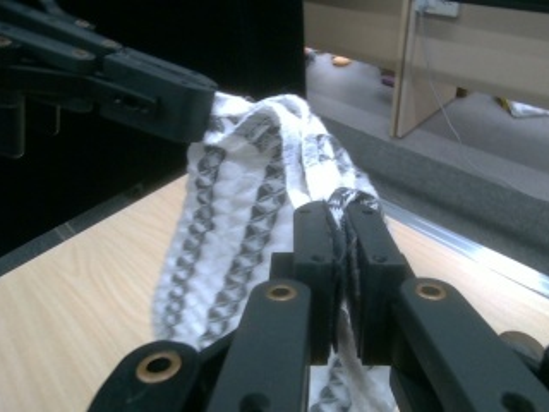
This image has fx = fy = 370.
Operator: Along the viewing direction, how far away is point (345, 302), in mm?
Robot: From the lens, point (345, 302) is about 84 millimetres away.
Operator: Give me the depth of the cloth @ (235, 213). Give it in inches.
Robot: Measured from the camera, the cloth @ (235, 213) is 6.4 inches away.
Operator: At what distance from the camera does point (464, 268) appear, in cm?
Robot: In this image, the depth of point (464, 268) is roughly 44.7 centimetres.
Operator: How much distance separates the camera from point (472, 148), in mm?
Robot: The camera is separated from point (472, 148) by 1668 millimetres.
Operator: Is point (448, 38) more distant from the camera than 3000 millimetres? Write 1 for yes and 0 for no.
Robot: 0
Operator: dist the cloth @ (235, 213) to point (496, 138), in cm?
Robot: In the real scene, the cloth @ (235, 213) and point (496, 138) are separated by 191.2 centimetres, point to point.
